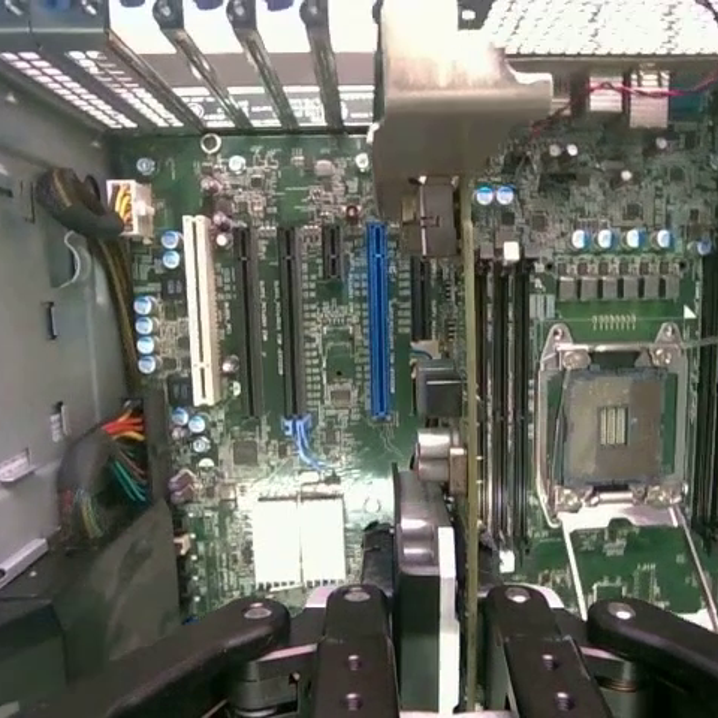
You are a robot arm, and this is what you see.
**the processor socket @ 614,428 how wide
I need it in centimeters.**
The true width of the processor socket @ 614,428 is 7.7 centimeters.

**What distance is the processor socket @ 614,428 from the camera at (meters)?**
Along the camera's viewing axis, the processor socket @ 614,428 is 0.294 meters out.

